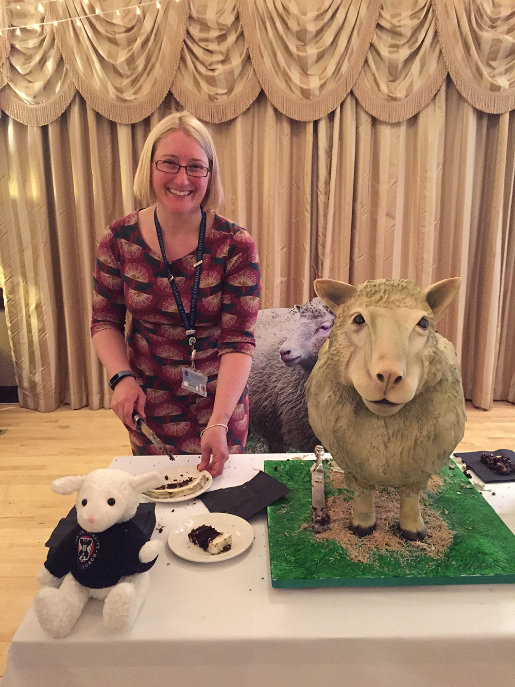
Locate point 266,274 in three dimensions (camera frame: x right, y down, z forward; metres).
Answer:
(0.06, -0.44, 3.14)

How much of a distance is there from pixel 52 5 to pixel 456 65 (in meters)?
2.36

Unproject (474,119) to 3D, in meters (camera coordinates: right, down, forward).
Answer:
(1.31, -1.35, 2.94)

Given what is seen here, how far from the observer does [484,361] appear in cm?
323

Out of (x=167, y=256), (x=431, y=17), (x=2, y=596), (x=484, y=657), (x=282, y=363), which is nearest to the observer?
(x=484, y=657)

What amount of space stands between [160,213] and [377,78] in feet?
7.01

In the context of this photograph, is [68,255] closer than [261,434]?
No

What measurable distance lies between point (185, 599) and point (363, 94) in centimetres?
291

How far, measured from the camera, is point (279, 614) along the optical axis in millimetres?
780

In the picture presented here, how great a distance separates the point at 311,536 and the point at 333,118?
2696mm

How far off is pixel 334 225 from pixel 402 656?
2.65 meters

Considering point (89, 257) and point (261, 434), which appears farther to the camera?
point (89, 257)

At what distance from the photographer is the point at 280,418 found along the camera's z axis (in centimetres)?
212

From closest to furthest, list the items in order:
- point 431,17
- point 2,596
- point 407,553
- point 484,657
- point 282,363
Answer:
point 484,657, point 407,553, point 2,596, point 282,363, point 431,17

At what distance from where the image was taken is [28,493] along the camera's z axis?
7.64 ft

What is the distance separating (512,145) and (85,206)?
2.72 metres

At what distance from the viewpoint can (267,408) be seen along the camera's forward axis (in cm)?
216

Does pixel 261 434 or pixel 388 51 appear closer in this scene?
pixel 261 434

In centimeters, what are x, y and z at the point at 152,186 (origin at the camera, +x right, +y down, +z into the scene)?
(-28, -42, 131)

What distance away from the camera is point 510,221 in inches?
124

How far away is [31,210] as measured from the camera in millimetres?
3160

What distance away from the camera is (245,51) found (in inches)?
111

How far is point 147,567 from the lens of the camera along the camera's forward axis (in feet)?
2.59
